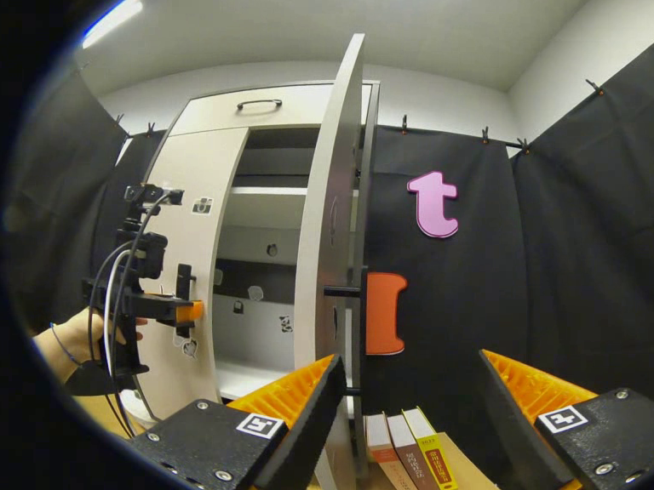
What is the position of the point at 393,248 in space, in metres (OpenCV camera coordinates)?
(0.241, 0.017, 0.963)

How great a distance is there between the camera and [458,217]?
3.193 feet

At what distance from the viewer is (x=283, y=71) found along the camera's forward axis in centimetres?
187.2

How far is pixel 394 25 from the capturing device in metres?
1.392

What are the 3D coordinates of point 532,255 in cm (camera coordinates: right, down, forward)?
(78.8, 5.9, 83.5)

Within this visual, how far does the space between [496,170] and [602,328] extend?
2.946 ft

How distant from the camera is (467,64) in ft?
5.301

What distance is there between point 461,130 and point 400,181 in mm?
1183

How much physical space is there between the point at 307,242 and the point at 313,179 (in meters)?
0.057

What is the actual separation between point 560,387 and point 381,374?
0.863 meters

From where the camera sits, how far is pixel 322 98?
581mm

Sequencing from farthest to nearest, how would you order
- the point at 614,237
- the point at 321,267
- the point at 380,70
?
the point at 380,70
the point at 614,237
the point at 321,267

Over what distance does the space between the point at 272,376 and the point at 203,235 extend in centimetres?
41.0

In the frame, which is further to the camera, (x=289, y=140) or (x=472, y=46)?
(x=472, y=46)

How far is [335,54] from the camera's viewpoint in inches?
72.18

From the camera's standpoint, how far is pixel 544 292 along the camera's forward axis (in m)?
0.741

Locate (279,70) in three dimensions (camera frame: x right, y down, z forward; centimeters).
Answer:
(-54.2, -165.3, 187.3)

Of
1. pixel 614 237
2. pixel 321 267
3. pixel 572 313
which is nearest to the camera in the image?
pixel 321 267

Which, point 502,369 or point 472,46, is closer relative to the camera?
point 502,369

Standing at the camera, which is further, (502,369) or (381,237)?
(381,237)

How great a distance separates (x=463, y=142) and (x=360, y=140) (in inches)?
33.97

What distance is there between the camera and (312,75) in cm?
185.4

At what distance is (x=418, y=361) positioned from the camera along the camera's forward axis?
81.2cm
